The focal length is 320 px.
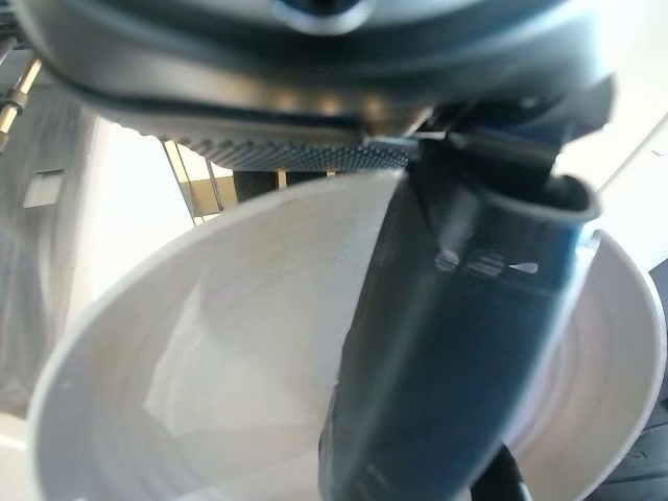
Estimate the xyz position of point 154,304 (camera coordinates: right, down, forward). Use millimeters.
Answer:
(-51, 11, 84)

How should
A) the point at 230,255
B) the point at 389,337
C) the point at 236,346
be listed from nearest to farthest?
1. the point at 389,337
2. the point at 230,255
3. the point at 236,346

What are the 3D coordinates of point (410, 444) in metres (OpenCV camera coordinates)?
(0.012, 0.037, 0.064)

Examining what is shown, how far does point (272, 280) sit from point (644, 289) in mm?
108

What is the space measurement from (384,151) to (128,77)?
1.73 inches

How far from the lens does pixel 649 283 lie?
0.090m

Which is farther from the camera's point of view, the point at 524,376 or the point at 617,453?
the point at 617,453

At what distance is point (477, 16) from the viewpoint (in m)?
0.039

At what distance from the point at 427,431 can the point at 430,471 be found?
0.039 ft

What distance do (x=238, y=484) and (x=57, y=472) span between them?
0.075m

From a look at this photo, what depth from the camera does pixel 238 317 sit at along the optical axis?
0.112 metres

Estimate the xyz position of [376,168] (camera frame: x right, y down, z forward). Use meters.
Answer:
(0.006, -0.022, 0.074)

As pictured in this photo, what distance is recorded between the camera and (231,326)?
11.3 cm

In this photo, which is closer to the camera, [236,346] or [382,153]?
[382,153]

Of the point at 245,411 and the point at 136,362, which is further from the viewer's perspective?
the point at 245,411

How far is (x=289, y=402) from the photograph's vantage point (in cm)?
12.8

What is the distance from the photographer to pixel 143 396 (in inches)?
4.34

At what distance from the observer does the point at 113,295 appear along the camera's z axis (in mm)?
78

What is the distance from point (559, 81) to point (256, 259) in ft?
0.257

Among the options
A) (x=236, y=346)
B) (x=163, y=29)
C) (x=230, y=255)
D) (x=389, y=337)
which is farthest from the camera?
(x=236, y=346)

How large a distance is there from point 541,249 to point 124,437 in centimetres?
13.3

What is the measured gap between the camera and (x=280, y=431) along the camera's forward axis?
0.436 ft

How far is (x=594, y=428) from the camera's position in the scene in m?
0.125
